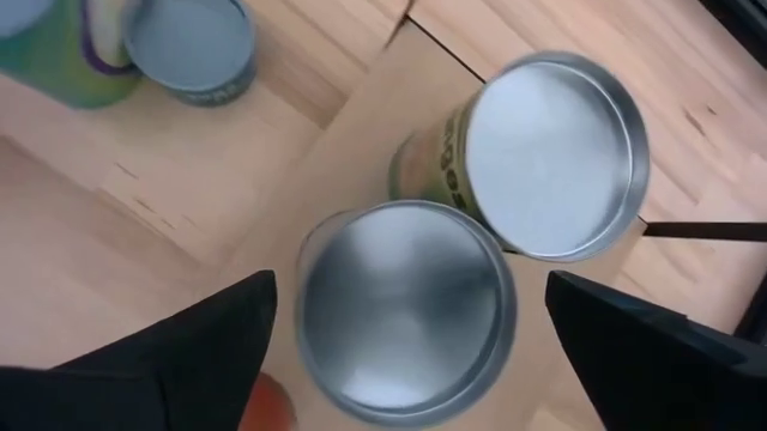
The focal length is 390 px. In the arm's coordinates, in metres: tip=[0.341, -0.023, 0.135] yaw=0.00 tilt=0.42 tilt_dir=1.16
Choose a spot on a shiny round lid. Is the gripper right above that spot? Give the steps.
Shiny round lid: pixel (409, 292)
Spot straight below the gripper: (412, 281)
Gap right in the image ≈ -0.002 m
Gap up in the image ≈ -0.003 m
Image right, in the arm's axes = (cos(yaw), sin(yaw)) = (cos(0.00), sin(0.00)) = (1.000, 0.000)
Image up, in the arm's axes = (-sin(yaw), cos(yaw)) = (0.000, 1.000)
Move = gap right · image right + gap up · image up = -0.002 · (1.000, 0.000) + (-0.003) · (0.000, 1.000) = (-0.002, -0.003) m
Goal = tip + move = (0.341, -0.023) + (-0.002, -0.003) = (0.339, -0.026) m
Distance to move = √((-0.002)² + (-0.003)²) = 0.004 m
Lined up (within 0.02 m)? 0.004 < 0.02, so yes
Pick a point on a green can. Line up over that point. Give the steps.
Green can: pixel (62, 49)
Spot straight below the gripper: (412, 281)
Gap right in the image ≈ -0.136 m
Gap up in the image ≈ 0.092 m
Image right, in the arm's axes = (cos(yaw), sin(yaw)) = (cos(0.00), sin(0.00)) = (1.000, 0.000)
Image up, in the arm's axes = (-sin(yaw), cos(yaw)) = (0.000, 1.000)
Move = gap right · image right + gap up · image up = -0.136 · (1.000, 0.000) + 0.092 · (0.000, 1.000) = (-0.136, 0.092) m
Goal = tip + move = (0.341, -0.023) + (-0.136, 0.092) = (0.205, 0.069) m
Distance to move = √((-0.136)² + 0.092²) = 0.164 m
Already lined up (within 0.02 m)? 0.164 ≥ 0.02, so no
